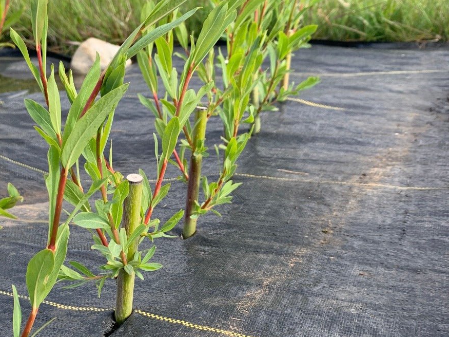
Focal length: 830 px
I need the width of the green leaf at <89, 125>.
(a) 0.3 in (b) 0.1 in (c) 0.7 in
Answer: c
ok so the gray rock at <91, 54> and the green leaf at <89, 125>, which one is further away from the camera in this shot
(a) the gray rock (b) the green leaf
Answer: a
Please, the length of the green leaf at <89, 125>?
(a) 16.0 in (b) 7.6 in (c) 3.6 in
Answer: c
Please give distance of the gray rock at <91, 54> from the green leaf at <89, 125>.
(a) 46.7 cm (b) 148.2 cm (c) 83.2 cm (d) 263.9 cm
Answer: b
